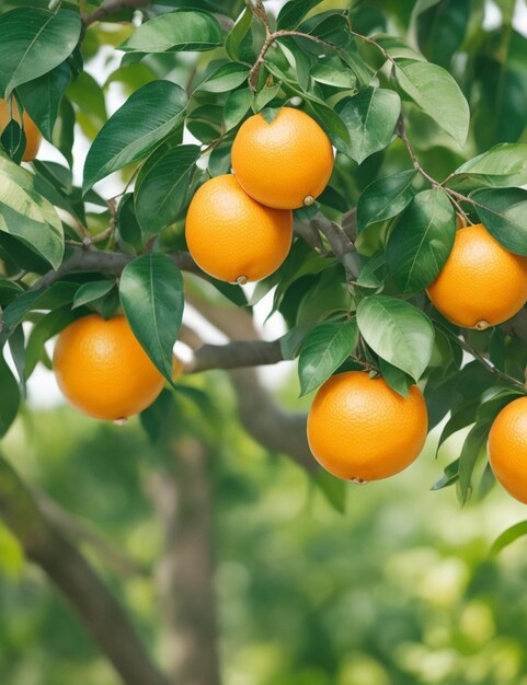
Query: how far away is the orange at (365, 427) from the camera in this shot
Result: 38.4 inches
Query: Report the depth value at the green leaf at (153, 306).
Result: 37.2 inches
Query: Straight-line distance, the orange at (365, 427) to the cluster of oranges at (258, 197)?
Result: 6.2 inches
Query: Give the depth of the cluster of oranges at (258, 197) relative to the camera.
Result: 37.5 inches
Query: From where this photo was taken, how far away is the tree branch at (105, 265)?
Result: 41.5 inches
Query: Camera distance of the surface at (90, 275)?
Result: 42.7 inches
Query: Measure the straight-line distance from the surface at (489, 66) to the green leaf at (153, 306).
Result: 21.0 inches
